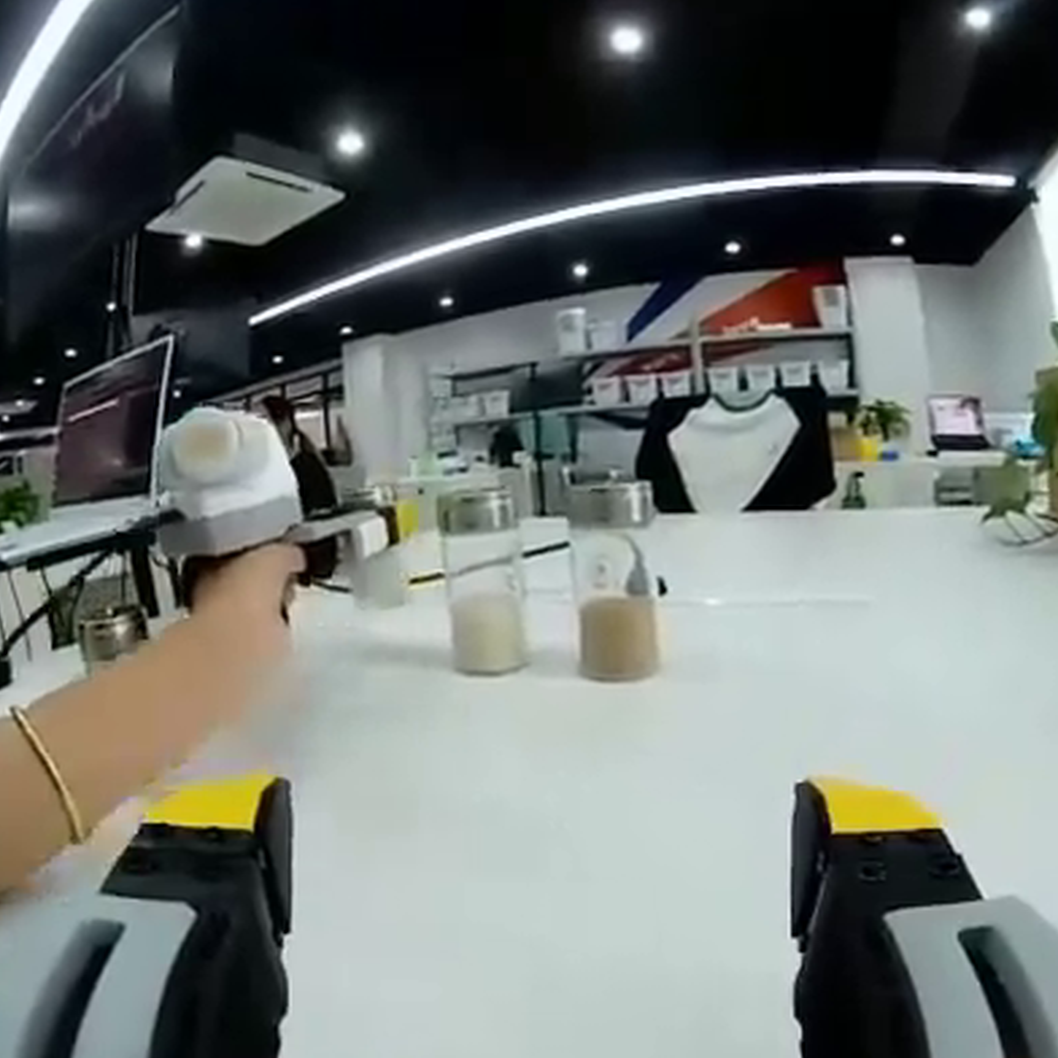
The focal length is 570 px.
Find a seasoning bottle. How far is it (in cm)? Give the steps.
Position in the image: (611, 516)
Edge pixels: (610, 484), (617, 679)
Size in the image = √((617 - 610)² + (679 - 484)²) = 195 px
True size ≈ 12.2 cm
Distance = focal length · true size / size in the image = 570 · 12.2 / 195 = 35.7 cm
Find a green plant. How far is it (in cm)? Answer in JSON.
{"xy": [881, 416], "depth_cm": 270.4}
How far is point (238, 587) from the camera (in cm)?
25.5
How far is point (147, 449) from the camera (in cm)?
62.4
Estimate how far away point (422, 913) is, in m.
0.162
